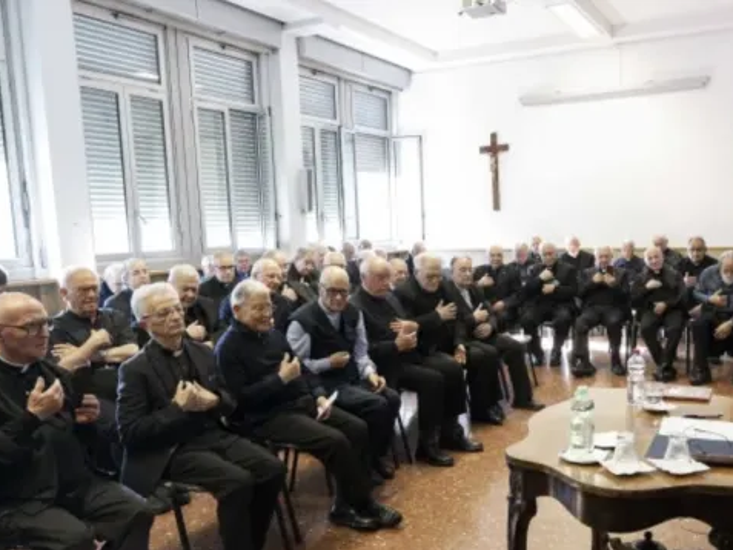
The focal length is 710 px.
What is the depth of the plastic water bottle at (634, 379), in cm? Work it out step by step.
Opposite edges: (636, 347), (636, 405)
Physical size ≈ 23.1 cm
Size in the image = 405 - 347 = 58 px
Distance = focal length × physical size / size in the image = 710 × 23.1 / 58 = 282.8 cm
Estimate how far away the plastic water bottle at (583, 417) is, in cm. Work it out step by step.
Opposite edges: (583, 385), (581, 449)
Physical size ≈ 19.7 cm
Size in the image = √((583 - 581)² + (449 - 385)²) = 64 px
Distance = focal length × physical size / size in the image = 710 × 19.7 / 64 = 218.5 cm
